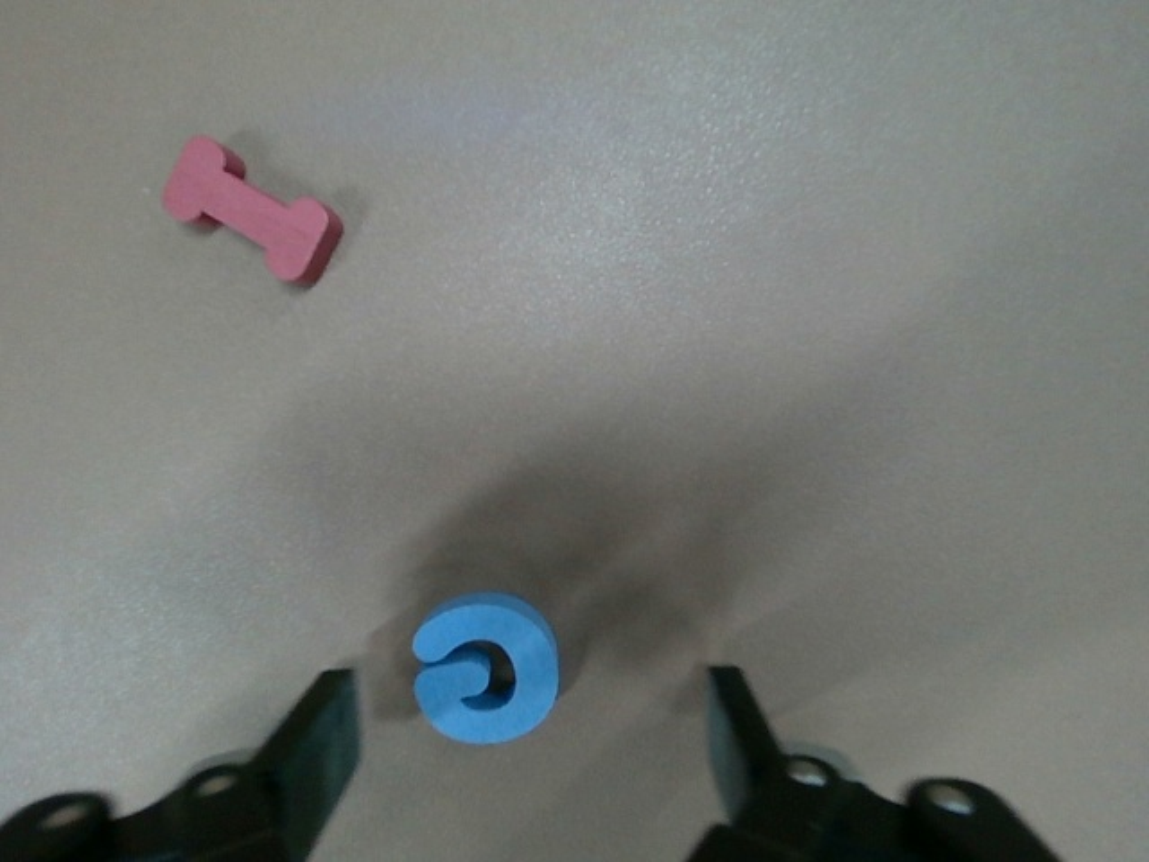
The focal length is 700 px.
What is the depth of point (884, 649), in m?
0.15
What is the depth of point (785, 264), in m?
0.14
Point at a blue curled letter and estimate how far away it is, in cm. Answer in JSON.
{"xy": [469, 713], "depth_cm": 14.6}
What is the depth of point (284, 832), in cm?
11.0
